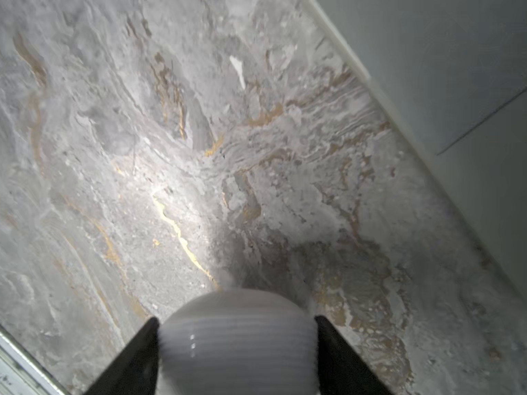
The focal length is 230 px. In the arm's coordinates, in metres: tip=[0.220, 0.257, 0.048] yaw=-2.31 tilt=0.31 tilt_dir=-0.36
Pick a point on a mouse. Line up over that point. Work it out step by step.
Mouse: at (237, 349)
Going straight down, the gripper lands at: (239, 333)
Error right in the picture ≈ 0.001 m
Error up in the picture ≈ 0.012 m, after correcting for the viewing angle (in raw pixels, the point is below the landing spot)
Picture right, in the arm's axes = (cos(yaw), sin(yaw)) = (cos(-2.31), sin(-2.31)) = (-0.674, -0.739)
Picture up, in the arm's axes = (-sin(yaw), cos(yaw)) = (0.739, -0.674)
Move = error right × picture right + error up × picture up = 0.001 × (-0.674, -0.739) + 0.012 × (0.739, -0.674) = (0.008, -0.009) m
Goal = tip + move = (0.220, 0.257) + (0.008, -0.009) = (0.228, 0.248) m
Length of the move = √(0.008² + (-0.009)²) = 0.012 m
Lined up before the move (within 0.02 m)? 0.012 < 0.02, so yes
